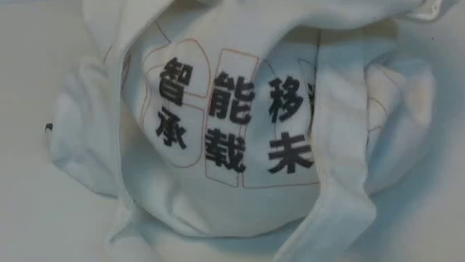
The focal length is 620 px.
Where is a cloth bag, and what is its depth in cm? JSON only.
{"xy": [238, 103], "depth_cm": 24.3}
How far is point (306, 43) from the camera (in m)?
0.266
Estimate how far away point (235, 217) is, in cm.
29.1
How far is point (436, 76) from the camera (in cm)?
43.0
